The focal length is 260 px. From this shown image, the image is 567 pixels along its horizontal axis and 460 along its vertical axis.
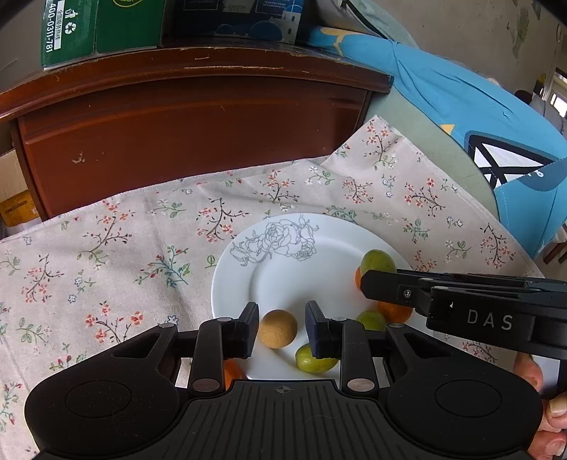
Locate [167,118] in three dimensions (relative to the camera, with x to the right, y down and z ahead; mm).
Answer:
(-117, -128, 227)

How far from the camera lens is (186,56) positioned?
0.176 metres

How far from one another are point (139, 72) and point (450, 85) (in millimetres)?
345

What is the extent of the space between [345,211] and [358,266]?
0.082m

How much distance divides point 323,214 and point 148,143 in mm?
212

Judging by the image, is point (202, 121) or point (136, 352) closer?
point (136, 352)

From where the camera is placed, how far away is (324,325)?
109mm

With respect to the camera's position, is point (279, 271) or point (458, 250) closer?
point (279, 271)

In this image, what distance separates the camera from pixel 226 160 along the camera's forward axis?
30.9 centimetres

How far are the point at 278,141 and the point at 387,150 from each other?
0.155 m

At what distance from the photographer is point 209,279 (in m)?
0.226

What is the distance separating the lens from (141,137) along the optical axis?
22.6cm

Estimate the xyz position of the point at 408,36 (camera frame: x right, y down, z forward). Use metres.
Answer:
(0.231, -0.388, 0.337)

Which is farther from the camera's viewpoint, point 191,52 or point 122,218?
point 122,218

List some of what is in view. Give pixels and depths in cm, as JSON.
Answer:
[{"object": "floral cloth", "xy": [124, 248], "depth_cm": 22.5}, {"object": "orange fruit", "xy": [230, 372], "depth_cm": 15.3}, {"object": "brown wooden cabinet", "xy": [195, 124], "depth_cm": 25.0}, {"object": "white plate", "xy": [284, 276], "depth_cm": 24.0}, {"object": "round brown fruit", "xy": [277, 329], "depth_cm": 18.1}, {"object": "blue cushion", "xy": [461, 106], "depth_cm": 23.9}]

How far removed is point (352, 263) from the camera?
268 mm

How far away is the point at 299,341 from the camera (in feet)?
0.647

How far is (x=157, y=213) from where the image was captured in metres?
0.255
